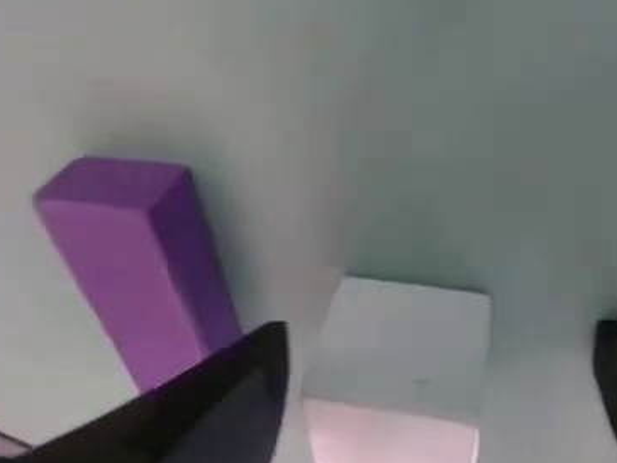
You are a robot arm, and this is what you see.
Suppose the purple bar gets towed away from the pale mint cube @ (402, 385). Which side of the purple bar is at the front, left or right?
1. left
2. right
1. left
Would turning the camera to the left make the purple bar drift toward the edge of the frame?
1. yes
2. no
2. no
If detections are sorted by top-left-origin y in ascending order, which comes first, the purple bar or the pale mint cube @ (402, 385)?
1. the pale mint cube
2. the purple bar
2. the purple bar
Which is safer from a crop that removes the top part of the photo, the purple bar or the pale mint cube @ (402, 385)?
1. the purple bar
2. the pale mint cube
2. the pale mint cube
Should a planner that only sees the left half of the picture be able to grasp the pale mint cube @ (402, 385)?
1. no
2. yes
1. no
